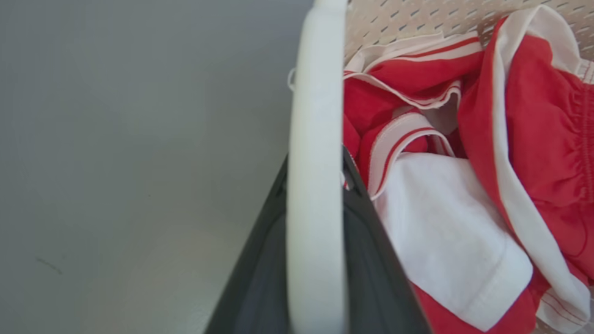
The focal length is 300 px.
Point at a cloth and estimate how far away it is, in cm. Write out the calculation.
Position in the image: (462, 256)
Endpoints: (399, 157), (499, 318)
Apparent span = √((499 - 399)² + (318 - 157)²) = 190 px
Real span ≈ 9.8 cm
Depth = focal length × real span / apparent span = 300 × 9.8 / 190 = 15.5 cm
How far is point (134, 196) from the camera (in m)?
0.196
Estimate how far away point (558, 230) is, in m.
0.147
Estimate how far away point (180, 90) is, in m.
0.205
